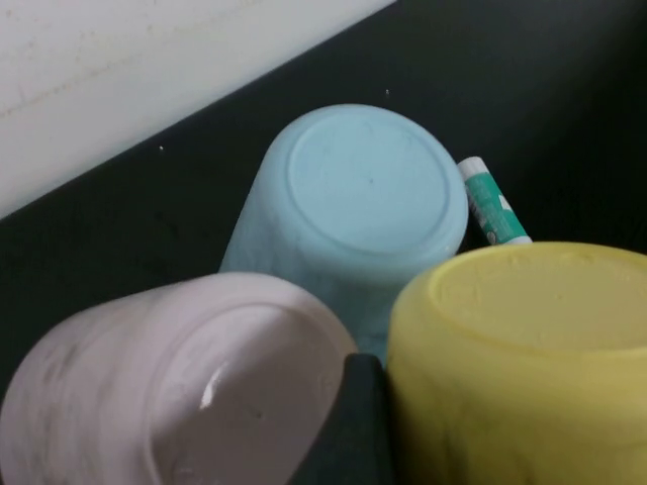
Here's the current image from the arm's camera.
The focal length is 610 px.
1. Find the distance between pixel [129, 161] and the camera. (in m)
0.349 meters.
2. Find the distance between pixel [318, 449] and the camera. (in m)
0.082 meters.
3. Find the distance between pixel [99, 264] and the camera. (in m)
0.305 meters.
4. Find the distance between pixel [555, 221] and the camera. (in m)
0.430 meters.
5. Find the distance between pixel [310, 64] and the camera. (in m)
0.435 meters.
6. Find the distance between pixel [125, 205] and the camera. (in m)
0.330 meters.
